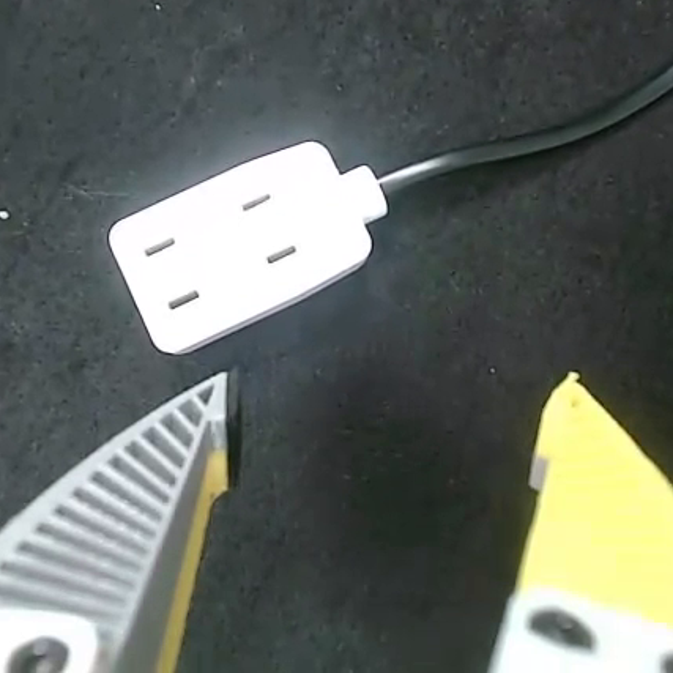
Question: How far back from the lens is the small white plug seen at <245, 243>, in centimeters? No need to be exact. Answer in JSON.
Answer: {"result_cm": 14}

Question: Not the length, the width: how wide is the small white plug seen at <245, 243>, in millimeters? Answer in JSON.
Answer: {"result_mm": 30}

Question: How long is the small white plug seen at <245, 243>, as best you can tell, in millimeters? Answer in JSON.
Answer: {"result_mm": 57}

